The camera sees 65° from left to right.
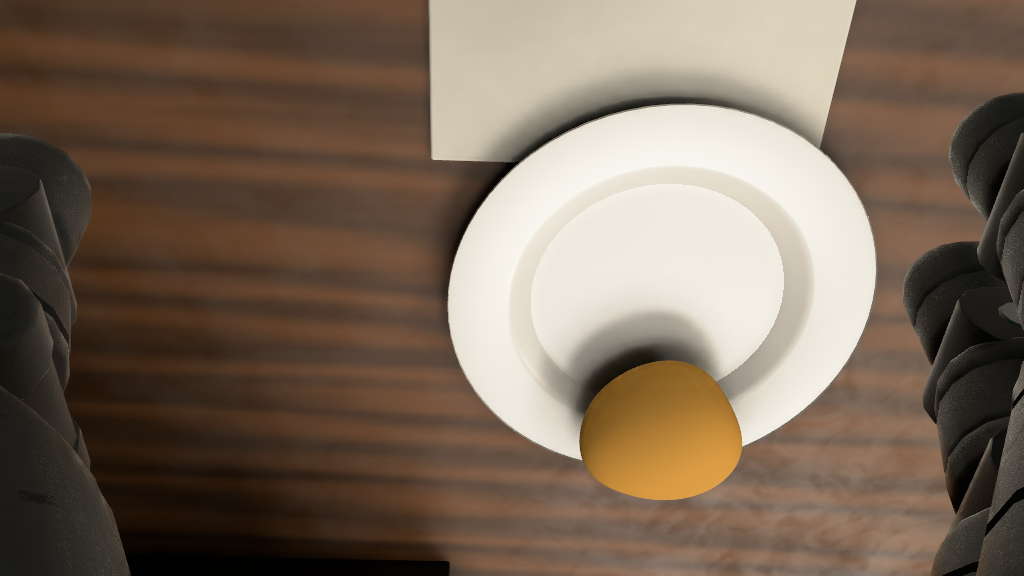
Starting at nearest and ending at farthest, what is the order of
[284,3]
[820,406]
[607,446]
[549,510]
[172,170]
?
[284,3] < [172,170] < [607,446] < [820,406] < [549,510]

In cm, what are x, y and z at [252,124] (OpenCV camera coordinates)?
(-14.4, -9.1, 44.4)

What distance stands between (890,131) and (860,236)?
0.061 metres

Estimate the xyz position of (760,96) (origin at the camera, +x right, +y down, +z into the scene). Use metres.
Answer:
(0.135, -0.104, 0.434)

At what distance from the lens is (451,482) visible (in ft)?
1.919

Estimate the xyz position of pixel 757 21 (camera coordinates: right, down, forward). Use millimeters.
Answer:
(127, -138, 414)

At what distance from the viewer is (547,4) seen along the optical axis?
408mm

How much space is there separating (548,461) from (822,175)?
0.272 metres

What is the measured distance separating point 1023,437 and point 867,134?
0.422 m

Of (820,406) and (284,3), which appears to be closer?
(284,3)

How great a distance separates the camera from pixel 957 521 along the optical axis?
110 mm

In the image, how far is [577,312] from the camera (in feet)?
1.653

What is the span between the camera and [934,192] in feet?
1.537

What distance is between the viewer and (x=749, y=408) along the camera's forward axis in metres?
0.531

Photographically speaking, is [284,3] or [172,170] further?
[172,170]

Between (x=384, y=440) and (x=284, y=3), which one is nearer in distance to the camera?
(x=284, y=3)

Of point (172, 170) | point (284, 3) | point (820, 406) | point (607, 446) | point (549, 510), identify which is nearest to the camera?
point (284, 3)

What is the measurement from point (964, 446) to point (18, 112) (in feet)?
1.584

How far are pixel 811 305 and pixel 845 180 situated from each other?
3.32 inches

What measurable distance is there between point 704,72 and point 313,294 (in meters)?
0.268

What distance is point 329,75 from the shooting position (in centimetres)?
43.0

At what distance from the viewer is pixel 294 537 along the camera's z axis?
61.3 cm

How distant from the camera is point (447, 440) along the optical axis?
0.564m
